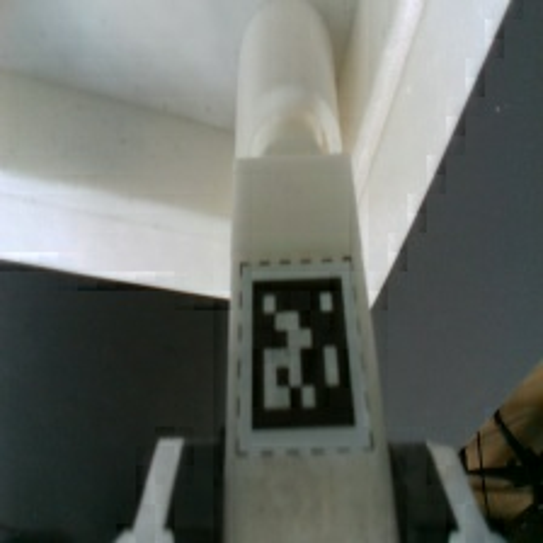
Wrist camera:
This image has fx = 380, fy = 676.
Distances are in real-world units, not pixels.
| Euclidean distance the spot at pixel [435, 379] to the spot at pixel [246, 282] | 8 in |
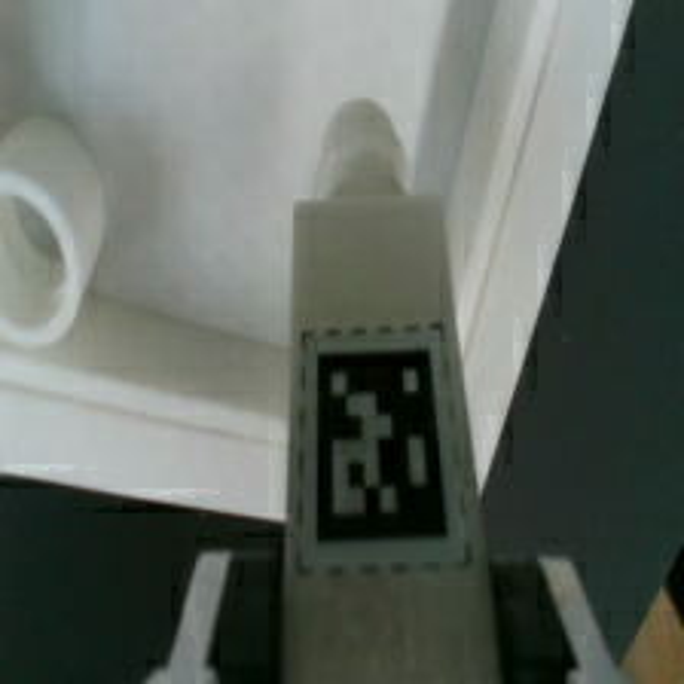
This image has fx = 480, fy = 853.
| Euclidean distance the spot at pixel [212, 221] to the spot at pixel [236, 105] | 1 in |
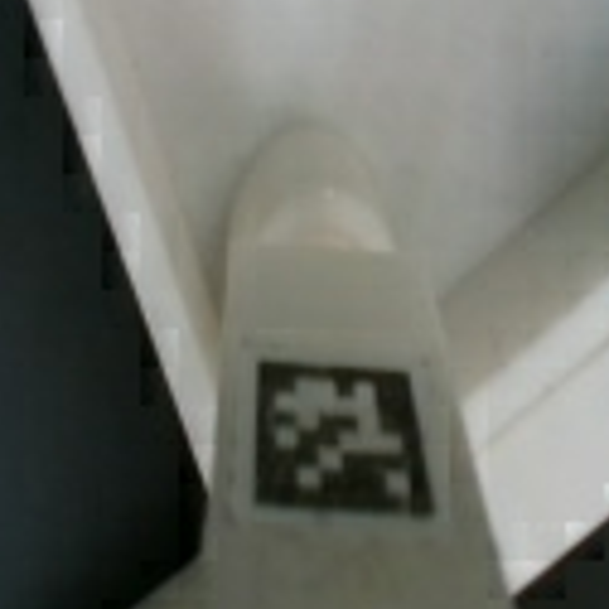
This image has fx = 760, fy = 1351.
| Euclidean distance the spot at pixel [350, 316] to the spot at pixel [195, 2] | 3 in |
